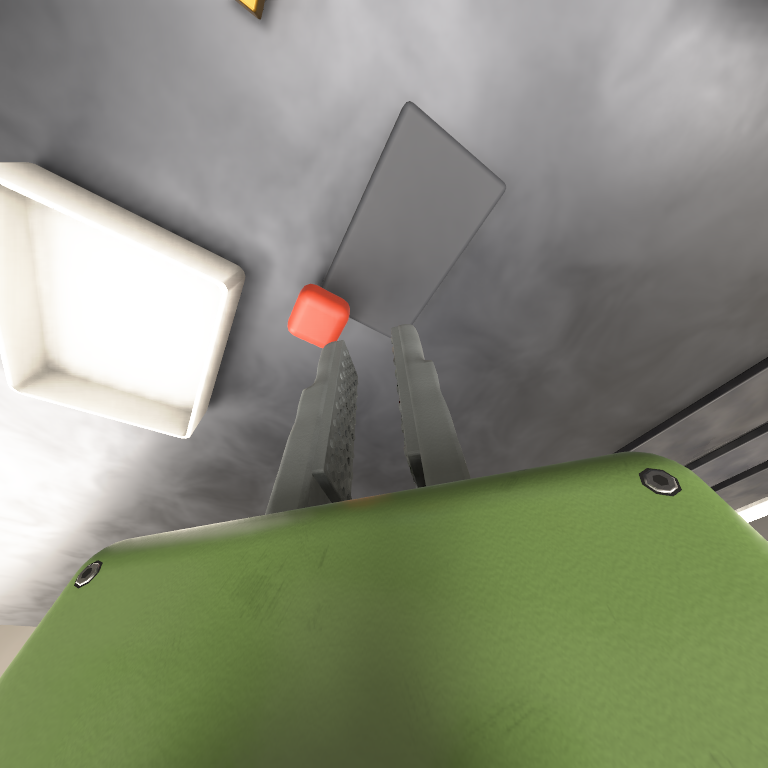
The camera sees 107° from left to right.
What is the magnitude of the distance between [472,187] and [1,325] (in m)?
0.252

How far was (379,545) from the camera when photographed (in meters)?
0.042

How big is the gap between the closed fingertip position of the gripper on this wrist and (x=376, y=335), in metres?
0.052

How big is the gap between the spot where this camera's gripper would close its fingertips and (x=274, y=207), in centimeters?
8.6

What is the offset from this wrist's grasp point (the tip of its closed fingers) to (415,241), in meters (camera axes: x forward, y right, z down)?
(0.005, 0.022, -0.052)

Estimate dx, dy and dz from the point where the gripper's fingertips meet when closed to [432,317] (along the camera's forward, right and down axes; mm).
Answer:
(45, 38, -21)

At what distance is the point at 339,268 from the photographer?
0.155 meters

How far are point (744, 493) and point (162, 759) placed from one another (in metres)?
0.573

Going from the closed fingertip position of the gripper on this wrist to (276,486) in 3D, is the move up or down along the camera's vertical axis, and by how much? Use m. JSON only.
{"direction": "down", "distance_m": 0.049}

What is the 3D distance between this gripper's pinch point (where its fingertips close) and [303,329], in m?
0.037

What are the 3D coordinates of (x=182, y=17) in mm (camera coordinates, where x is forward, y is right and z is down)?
(108, -77, -140)

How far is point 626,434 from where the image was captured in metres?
0.277

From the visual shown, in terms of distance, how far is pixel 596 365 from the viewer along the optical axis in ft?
0.729

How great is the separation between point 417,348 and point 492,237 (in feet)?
0.334

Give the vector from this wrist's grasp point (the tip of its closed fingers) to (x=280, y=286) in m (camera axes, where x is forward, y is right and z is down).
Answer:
(0.027, -0.057, -0.036)

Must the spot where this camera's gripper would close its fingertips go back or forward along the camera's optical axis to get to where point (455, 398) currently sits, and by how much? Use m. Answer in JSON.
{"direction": "forward", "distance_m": 0.091}

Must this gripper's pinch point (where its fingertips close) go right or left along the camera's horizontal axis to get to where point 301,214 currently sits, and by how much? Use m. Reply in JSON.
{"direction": "left", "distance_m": 0.038}

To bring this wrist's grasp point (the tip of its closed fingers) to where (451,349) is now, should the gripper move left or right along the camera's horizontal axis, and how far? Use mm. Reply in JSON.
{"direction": "right", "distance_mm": 55}

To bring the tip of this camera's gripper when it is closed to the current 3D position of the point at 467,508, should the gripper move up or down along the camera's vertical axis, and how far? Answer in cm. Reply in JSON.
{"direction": "down", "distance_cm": 4.2}

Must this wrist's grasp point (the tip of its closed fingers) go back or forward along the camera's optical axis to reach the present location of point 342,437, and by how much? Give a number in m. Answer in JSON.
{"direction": "back", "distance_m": 0.051}
